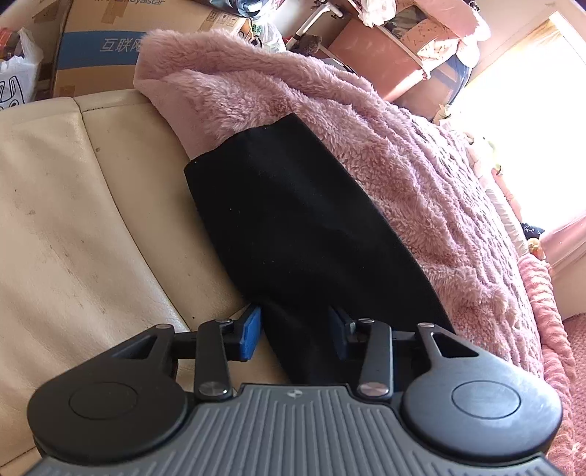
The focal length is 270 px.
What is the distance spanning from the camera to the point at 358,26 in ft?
3.945

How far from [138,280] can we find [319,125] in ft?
0.583

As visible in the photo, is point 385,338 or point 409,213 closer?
point 385,338

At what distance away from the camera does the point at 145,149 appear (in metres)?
0.174

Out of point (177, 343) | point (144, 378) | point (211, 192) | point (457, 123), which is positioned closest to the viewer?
point (144, 378)

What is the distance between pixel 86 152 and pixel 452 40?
172.7cm

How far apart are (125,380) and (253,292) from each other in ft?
0.358

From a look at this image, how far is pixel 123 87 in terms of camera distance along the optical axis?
2.273 ft

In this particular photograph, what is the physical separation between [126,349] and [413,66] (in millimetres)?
1690

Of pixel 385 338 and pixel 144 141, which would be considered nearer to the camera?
pixel 385 338

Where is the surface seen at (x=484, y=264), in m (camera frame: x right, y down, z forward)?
(0.273, 0.030, 0.315)

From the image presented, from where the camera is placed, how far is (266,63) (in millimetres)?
215

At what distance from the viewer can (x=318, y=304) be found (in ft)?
0.544

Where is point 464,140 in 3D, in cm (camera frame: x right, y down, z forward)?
(124.7, -75.0, 158.2)

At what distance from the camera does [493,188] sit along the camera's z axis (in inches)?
64.06

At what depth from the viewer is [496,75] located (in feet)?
4.189

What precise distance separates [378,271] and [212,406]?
154 mm

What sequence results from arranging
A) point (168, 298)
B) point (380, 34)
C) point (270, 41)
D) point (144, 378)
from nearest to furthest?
point (144, 378) < point (168, 298) < point (270, 41) < point (380, 34)

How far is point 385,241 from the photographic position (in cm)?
19.1

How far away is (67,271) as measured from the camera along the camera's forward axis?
108 millimetres

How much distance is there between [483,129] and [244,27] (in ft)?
6.539

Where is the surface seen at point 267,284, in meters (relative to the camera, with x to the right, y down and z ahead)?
(-0.015, 0.024, 0.159)

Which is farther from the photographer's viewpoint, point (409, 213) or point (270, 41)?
point (270, 41)
